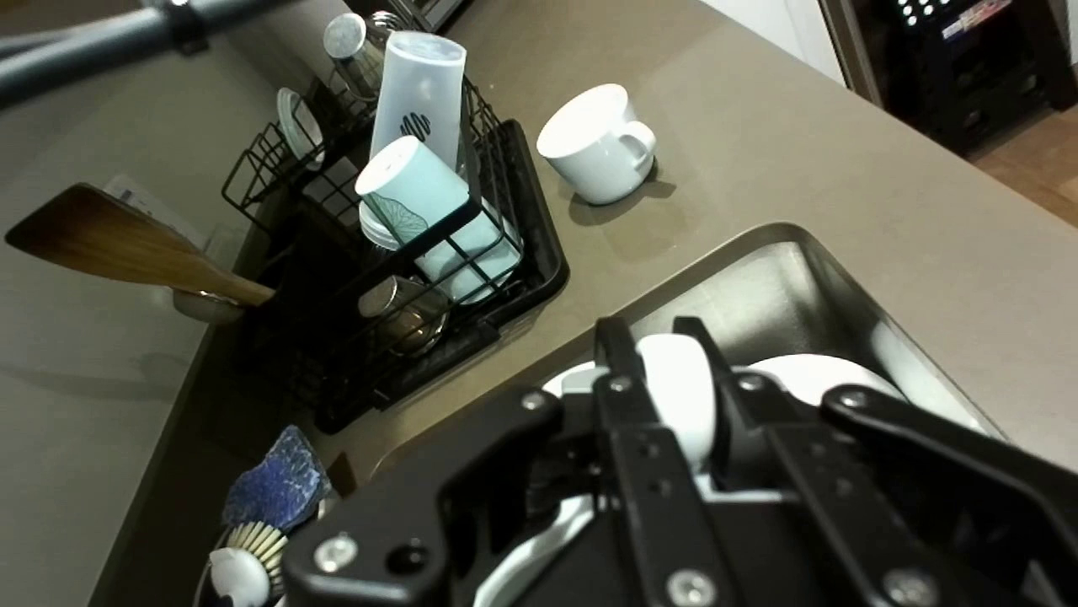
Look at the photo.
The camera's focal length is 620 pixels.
- Considering the location of the white handle at (637,136), what displacement along the camera's left/right, up/down and forward/back would the cup at (596,144) need to reach it? (Unit: millimeters)
- right 33mm, then up 6mm, then back 5mm
- Hey, can you tell me if the cup is narrower than 210mm?
- yep
